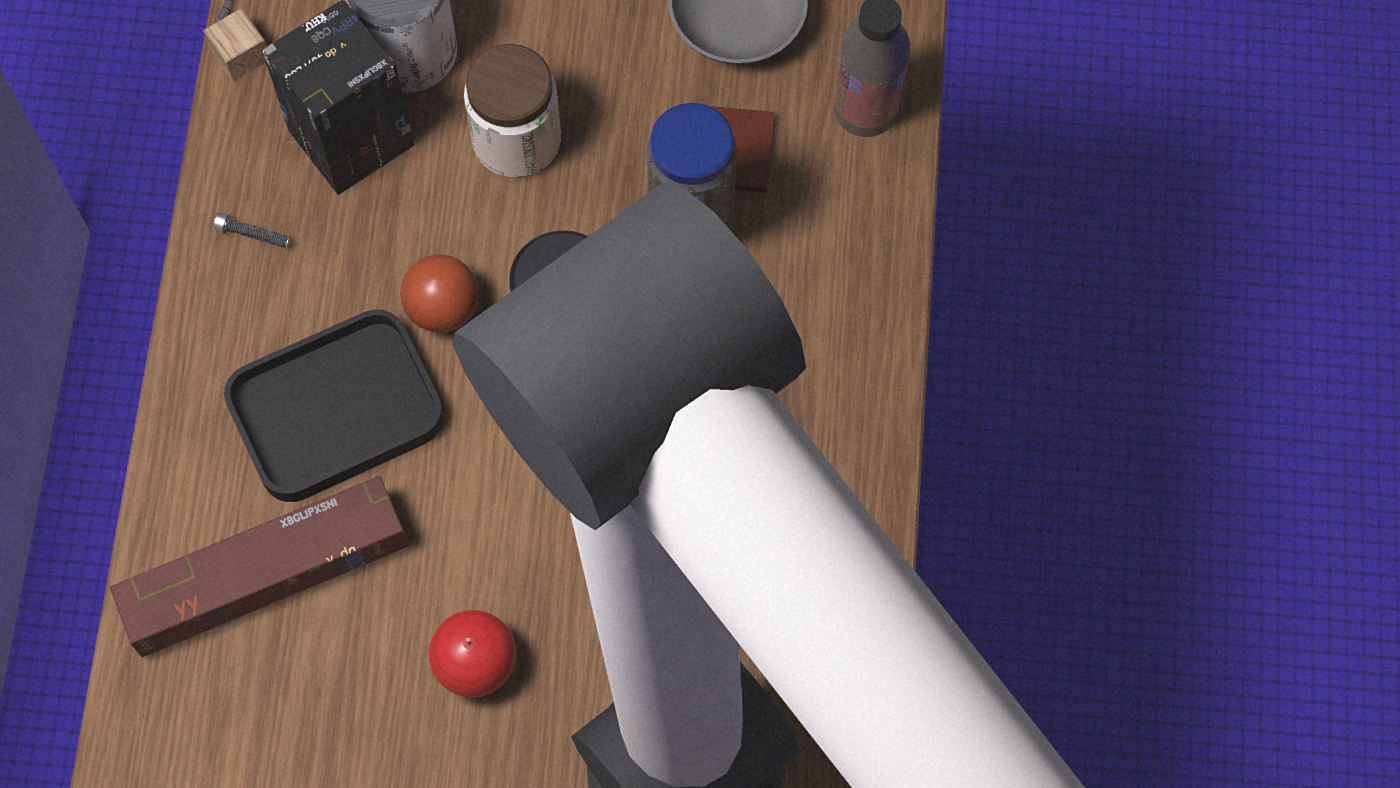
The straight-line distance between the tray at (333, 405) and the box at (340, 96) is 0.22 m.
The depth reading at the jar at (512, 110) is 1.73 m.
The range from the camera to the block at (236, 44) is 1.82 m.
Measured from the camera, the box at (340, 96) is 1.70 m away.
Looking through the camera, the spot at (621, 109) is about 1.84 m away.
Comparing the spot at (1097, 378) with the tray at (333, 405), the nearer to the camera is the tray at (333, 405).
